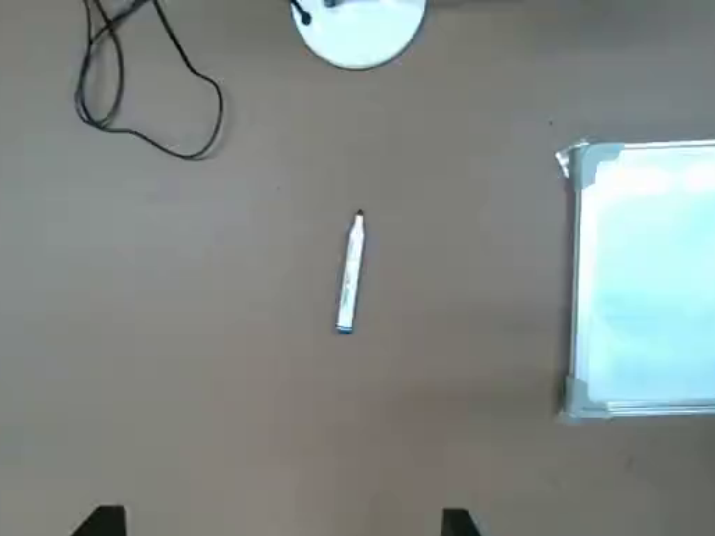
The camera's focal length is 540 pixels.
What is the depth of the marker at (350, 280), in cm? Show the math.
True size ≈ 13.4 cm
Edge pixels: (343, 331), (360, 211)
Size in pixels = √((360 - 343)² + (331 - 211)²) = 121 px
Distance = focal length × true size / size in pixels = 540 × 13.4 / 121 = 59.8 cm
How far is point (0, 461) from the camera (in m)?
0.659
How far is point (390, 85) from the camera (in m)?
0.577
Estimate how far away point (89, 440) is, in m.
0.650
